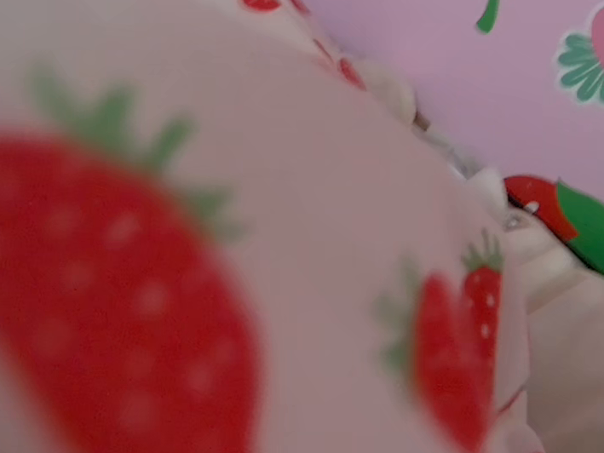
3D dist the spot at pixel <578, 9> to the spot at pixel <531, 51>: 49 millimeters
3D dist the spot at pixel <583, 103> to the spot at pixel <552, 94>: 26 millimeters
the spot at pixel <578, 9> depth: 399 millimeters
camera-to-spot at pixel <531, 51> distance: 441 millimeters
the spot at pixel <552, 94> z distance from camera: 444 millimeters
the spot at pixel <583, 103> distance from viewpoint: 429 millimeters
